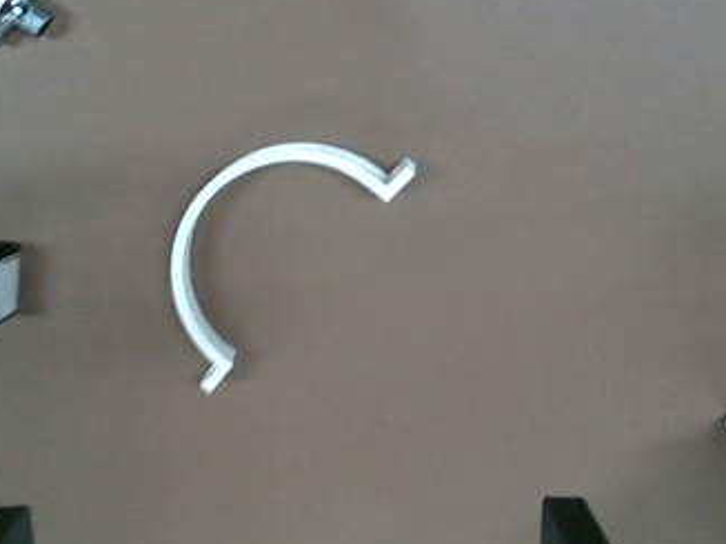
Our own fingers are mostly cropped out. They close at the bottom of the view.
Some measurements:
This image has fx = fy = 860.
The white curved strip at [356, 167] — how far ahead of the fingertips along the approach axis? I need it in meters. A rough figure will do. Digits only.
0.38
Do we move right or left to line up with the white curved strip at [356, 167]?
right
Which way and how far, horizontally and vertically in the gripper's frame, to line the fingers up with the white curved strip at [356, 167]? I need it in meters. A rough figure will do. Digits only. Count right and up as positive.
[0.02, 0.05]
